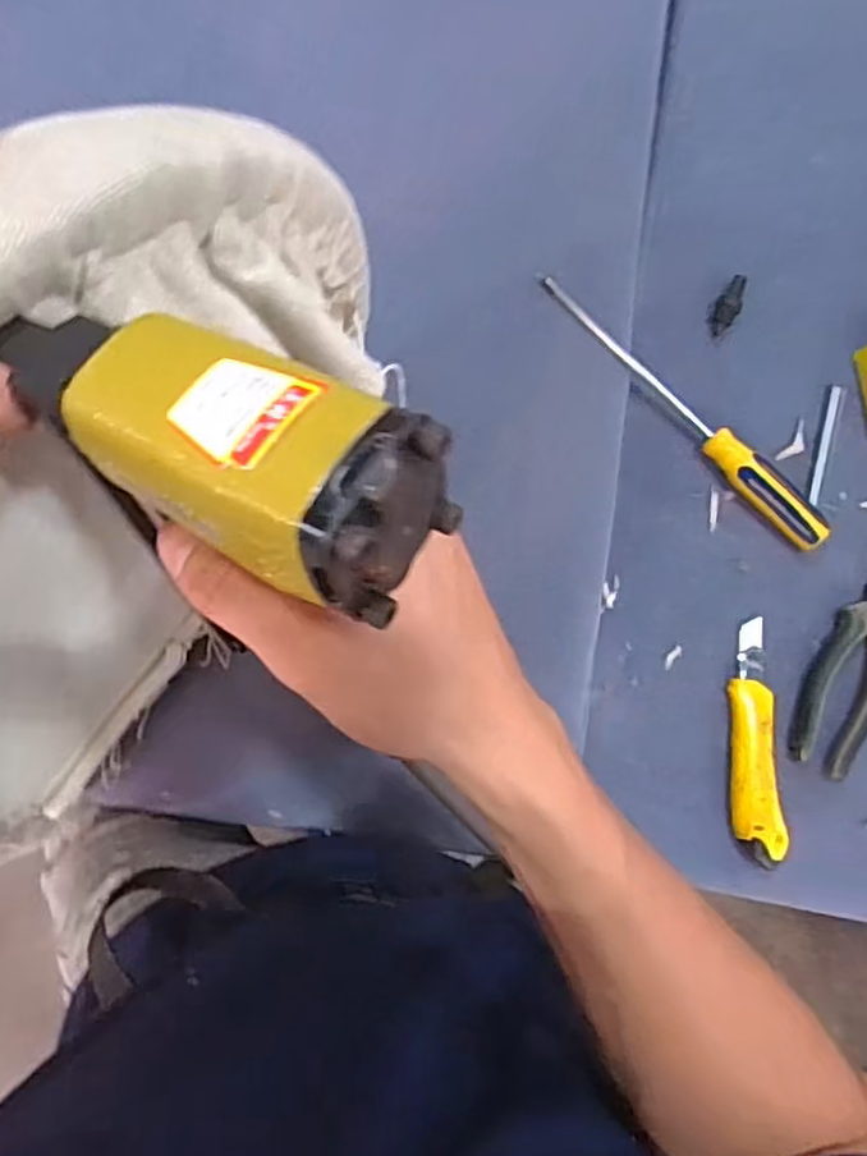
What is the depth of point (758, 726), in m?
0.611
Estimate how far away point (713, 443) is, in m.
0.624
